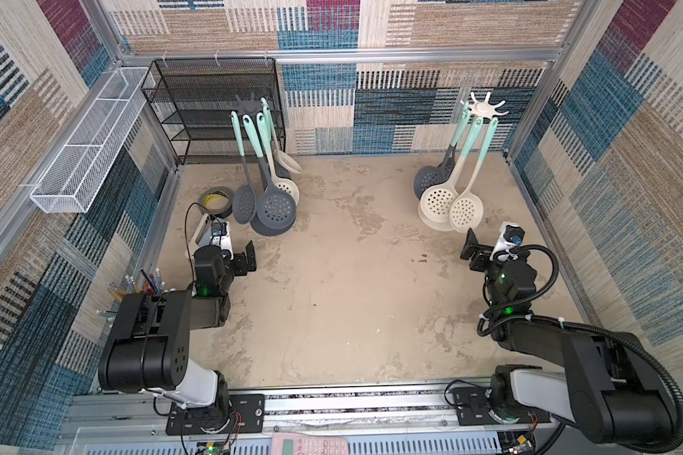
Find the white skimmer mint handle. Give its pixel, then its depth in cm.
(289, 163), 106.5 cm
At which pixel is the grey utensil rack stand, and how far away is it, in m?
(250, 107), 0.762 m
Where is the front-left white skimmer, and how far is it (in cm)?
(285, 189), 95.5 cm
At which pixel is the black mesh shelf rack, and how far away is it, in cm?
(194, 97), 108.2 cm
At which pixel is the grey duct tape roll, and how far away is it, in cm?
(223, 215), 106.9 cm
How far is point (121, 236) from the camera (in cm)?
96.0
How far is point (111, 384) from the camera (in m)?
0.447
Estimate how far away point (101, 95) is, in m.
0.838
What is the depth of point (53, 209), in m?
0.670
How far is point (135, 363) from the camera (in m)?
0.444
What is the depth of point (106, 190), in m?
0.902
